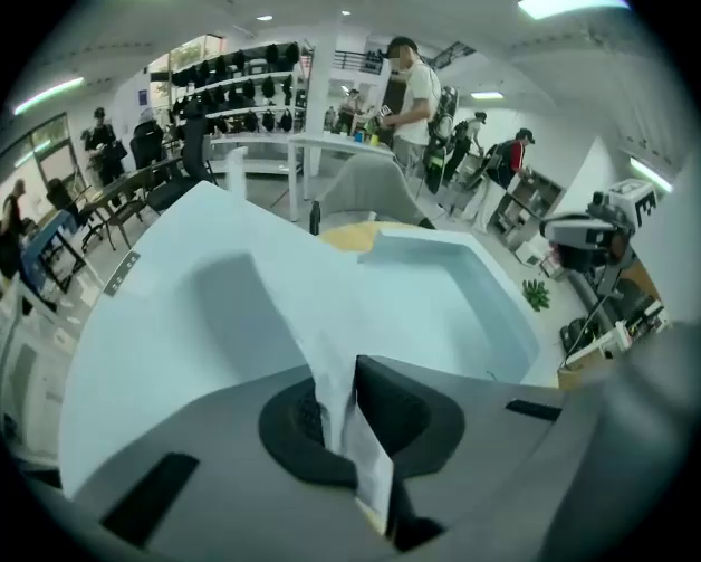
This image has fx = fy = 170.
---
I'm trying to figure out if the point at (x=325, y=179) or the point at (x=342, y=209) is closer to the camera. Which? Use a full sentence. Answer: Depth-wise, of the point at (x=325, y=179) and the point at (x=342, y=209), the nearer is the point at (x=342, y=209).
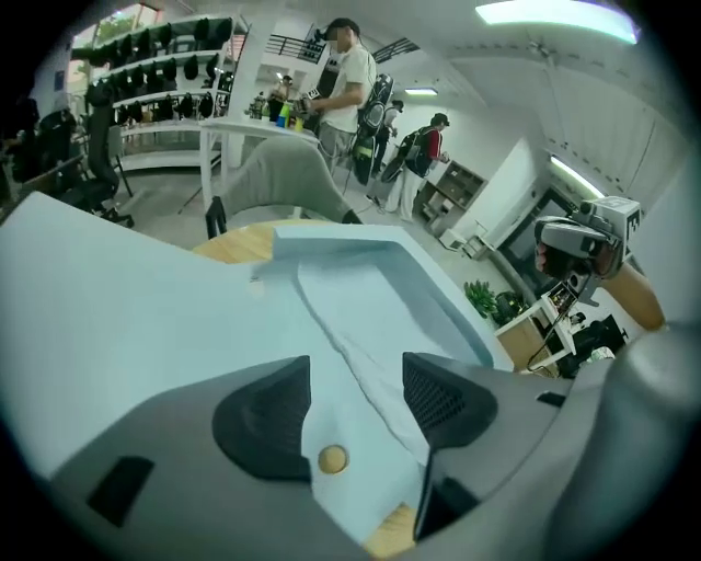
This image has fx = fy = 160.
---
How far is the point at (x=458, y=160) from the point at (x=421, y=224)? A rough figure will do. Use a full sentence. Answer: Taking depth into account, the point at (x=458, y=160) and the point at (x=421, y=224) are 61 inches apart.
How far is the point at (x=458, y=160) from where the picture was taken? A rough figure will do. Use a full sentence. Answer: Seen from the camera, the point at (x=458, y=160) lies at a depth of 100 inches.
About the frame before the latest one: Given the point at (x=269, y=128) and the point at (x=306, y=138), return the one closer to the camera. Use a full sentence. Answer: Of the point at (x=269, y=128) and the point at (x=306, y=138), the lower depth value goes to the point at (x=306, y=138).
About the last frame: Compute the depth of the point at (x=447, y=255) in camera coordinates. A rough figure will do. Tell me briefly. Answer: The point at (x=447, y=255) sits 104 inches from the camera.
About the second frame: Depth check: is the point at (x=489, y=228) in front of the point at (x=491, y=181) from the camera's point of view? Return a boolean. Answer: False
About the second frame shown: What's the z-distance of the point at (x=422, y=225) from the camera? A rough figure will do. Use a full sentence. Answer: From the lens, the point at (x=422, y=225) is about 119 inches away.
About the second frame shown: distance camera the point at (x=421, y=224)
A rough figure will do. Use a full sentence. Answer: Seen from the camera, the point at (x=421, y=224) lies at a depth of 119 inches.
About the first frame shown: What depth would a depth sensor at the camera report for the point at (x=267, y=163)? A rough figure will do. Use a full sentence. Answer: The estimated depth of the point at (x=267, y=163) from the camera is 87 inches.
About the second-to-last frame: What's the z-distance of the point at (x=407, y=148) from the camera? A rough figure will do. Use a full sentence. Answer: The distance between the lens and the point at (x=407, y=148) is 39 inches.
